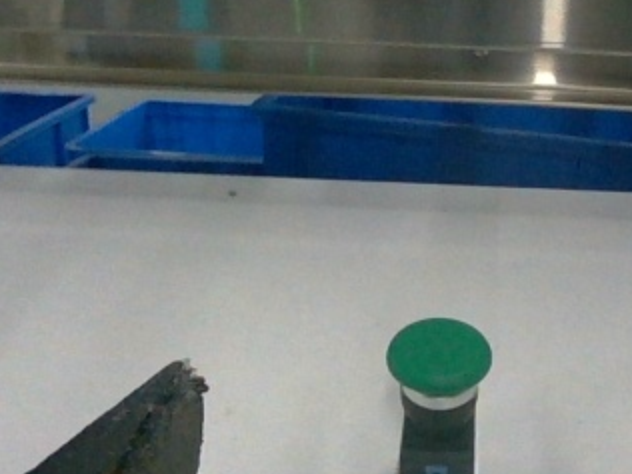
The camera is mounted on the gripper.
<question>How far would I have to move to get from point (141, 137) to the green button at (439, 417) in a straight line?
Options: 126.2 centimeters | 179.2 centimeters</question>
<answer>126.2 centimeters</answer>
<question>How far away from the viewer does the green button at (439, 417) sit?
Options: 51.2 centimeters | 9.3 centimeters | 29.0 centimeters | 16.4 centimeters</question>
<answer>29.0 centimeters</answer>
<question>Checking: how far is point (25, 365) from my camera right now?
Options: 62.8 centimeters | 41.4 centimeters</question>
<answer>41.4 centimeters</answer>
